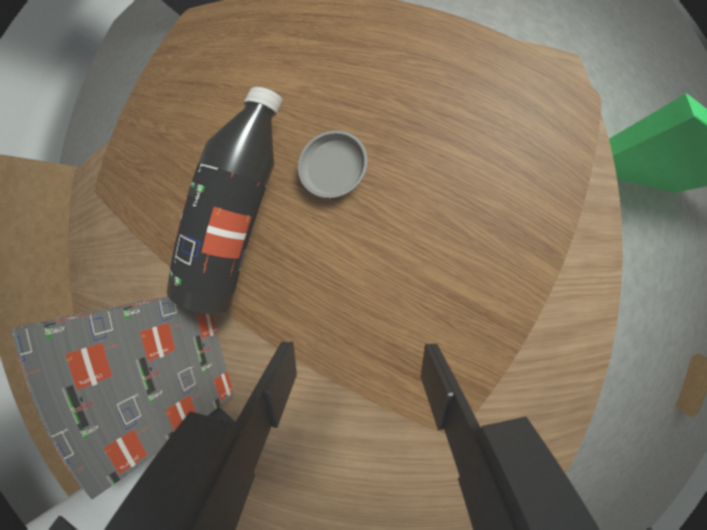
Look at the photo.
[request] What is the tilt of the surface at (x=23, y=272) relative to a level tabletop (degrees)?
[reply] 90°.
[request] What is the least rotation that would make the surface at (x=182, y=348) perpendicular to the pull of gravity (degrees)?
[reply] 90°.
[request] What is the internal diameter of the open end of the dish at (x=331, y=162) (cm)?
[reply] 5 centimeters.
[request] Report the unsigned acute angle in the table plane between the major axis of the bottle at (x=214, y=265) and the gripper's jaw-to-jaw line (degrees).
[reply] 70°.
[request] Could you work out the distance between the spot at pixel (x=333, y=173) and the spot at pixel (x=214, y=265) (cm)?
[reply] 11 centimeters.
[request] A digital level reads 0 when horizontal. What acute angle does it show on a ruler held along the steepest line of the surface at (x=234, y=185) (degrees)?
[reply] 49°.
